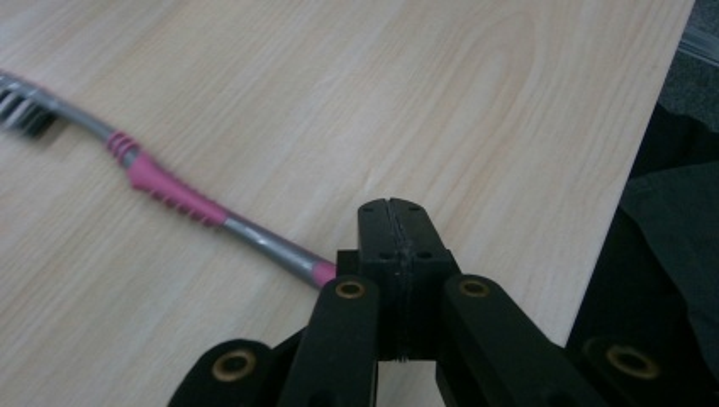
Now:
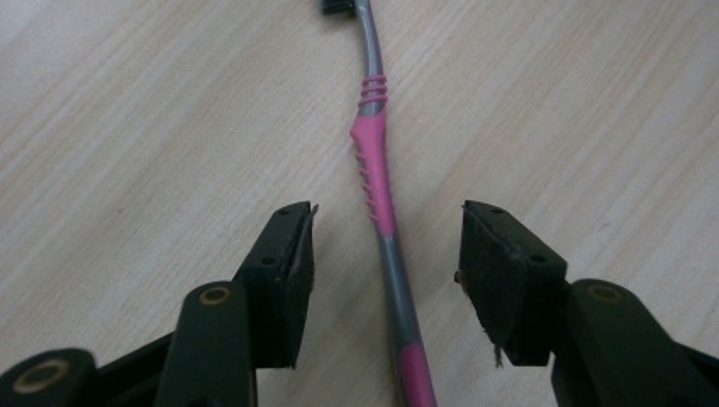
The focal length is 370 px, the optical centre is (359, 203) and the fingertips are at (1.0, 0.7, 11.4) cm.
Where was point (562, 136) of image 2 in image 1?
[370, 145]
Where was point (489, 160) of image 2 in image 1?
[302, 171]
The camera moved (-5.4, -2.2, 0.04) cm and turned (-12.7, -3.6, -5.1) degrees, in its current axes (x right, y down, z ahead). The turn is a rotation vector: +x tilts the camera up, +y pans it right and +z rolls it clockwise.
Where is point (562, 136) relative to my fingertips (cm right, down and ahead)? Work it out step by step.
Match in image 1: (370, 145)
Lens distortion: small
Without the rotation = (370, 145) rotated by (12.7, 3.6, 5.1) degrees = (404, 58)
Disparity in x = 404 − 562 = -158 px
Pixels from centre = 404 − 359 = 45 px
Depth = (focal length × move right − pixels from centre × move ahead) ÷ disparity = (370 × (-5.4) − 45 × 0.04) ÷ (-158) = (-1998 − 1.8) ÷ (-158) = -1999.8 ÷ (-158) = 12.7 cm
Right of the camera = (x − centre x) × depth ÷ focal length = (562 − 359) × 12.7 ÷ 370 = 7.0 cm
Down from the camera = (y − centre y) × depth ÷ focal length = (136 − 203) × 12.7 ÷ 370 = -2.3 cm
Offset = (right, down, depth) − fingertips = (7.0, -2.3, 12.7) − (1.0, 0.7, 11.4) = (6.0, -3.0, 1.3) cm
Between the fingers? no
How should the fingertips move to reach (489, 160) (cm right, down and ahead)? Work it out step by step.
Match in image 1: (302, 171)
Lens distortion: small
Without the rotation = (302, 171) rotated by (12.7, 3.6, 5.1) degrees = (331, 82)
Disparity in x = 331 − 489 = -158 px
Pixels from centre = 331 − 359 = -28 px
Depth = (focal length × move right − pixels from centre × move ahead) ÷ disparity = (370 × (-5.4) − (-28) × 0.04) ÷ (-158) = (-1998 − (-1.12)) ÷ (-158) = -1996.88 ÷ (-158) = 12.6 cm
Right of the camera = (x − centre x) × depth ÷ focal length = (489 − 359) × 12.6 ÷ 370 = 4.4 cm
Down from the camera = (y − centre y) × depth ÷ focal length = (160 − 203) × 12.6 ÷ 370 = -1.5 cm
Offset = (right, down, depth) − fingertips = (4.4, -1.5, 12.6) − (1.0, 0.7, 11.4) = (3.4, -2.2, 1.2) cm
Between the fingers? no
